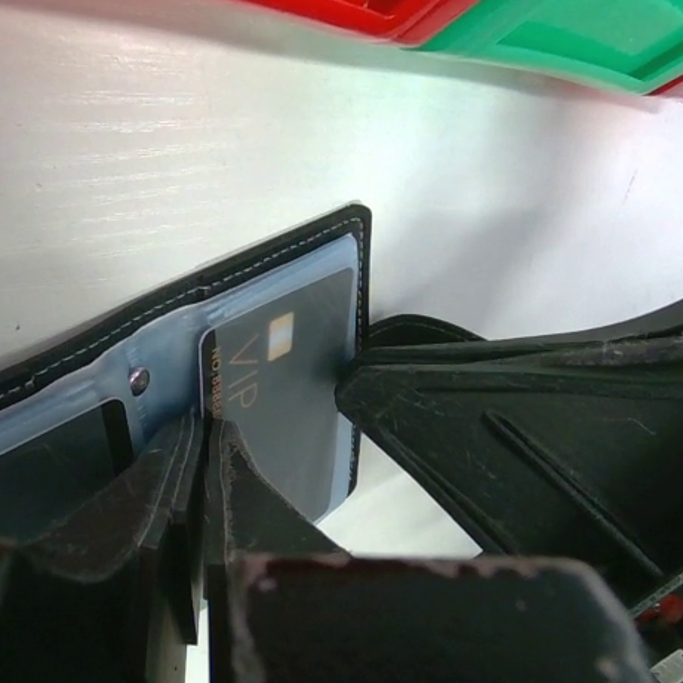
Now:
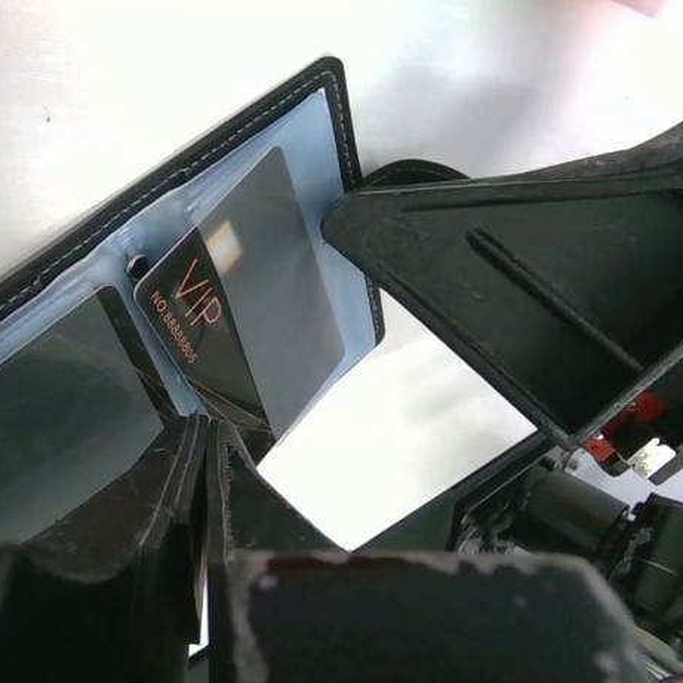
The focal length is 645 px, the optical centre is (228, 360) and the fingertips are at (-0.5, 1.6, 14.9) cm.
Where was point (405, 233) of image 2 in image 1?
[420, 411]
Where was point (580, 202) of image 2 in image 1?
[598, 398]
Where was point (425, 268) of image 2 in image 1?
[440, 446]
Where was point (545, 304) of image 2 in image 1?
[560, 492]
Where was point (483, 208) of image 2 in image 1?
[500, 394]
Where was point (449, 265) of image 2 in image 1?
[464, 445]
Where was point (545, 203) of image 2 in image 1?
[563, 395]
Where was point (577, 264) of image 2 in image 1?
[593, 453]
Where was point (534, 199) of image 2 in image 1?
[551, 390]
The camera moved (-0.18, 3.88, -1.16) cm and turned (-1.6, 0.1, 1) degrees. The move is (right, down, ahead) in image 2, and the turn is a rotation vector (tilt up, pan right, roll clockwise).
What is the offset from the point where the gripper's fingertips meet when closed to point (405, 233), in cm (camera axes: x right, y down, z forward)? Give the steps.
In image 1: (420, 411)
Lens distortion: small
Without the rotation = (420, 411) rotated by (1.6, -0.1, -1) degrees = (419, 390)
Disparity in y = 390 - 233 = 157 px
Pixels from centre = 390 - 360 = 30 px
Depth = (focal length * move down - pixels from centre * move ahead) / disparity = (645 * 3.88 - 30 * (-1.16)) / 157 = (2502.6 - (-34.8)) / 157 = 2537.4 / 157 = 16.2 cm
Right of the camera = (x - centre x) * depth / focal length = (405 - 228) * 16.2 / 645 = 4.4 cm
Down from the camera = (y - centre y) * depth / focal length = (233 - 360) * 16.2 / 645 = -3.2 cm
From the fingertips = (right, down, depth) - fingertips = (4.4, -3.2, 16.2) - (-0.5, 1.6, 14.9) = (4.9, -4.8, 1.3) cm
Would closing now pinch that exact spot? no
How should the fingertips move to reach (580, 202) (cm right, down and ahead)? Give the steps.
In image 1: (598, 398)
Lens distortion: small
Without the rotation = (598, 398) rotated by (1.6, -0.1, -1) degrees = (597, 373)
Disparity in y = 373 - 202 = 171 px
Pixels from centre = 373 - 360 = 13 px
Depth = (focal length * move down - pixels from centre * move ahead) / disparity = (645 * 3.88 - 13 * (-1.16)) / 171 = (2502.6 - (-15.08)) / 171 = 2517.68 / 171 = 14.7 cm
Right of the camera = (x - centre x) * depth / focal length = (580 - 228) * 14.7 / 645 = 8.0 cm
Down from the camera = (y - centre y) * depth / focal length = (202 - 360) * 14.7 / 645 = -3.6 cm
From the fingertips = (right, down, depth) - fingertips = (8.0, -3.6, 14.7) - (-0.5, 1.6, 14.9) = (8.5, -5.2, -0.2) cm
Would closing now pinch that exact spot? no
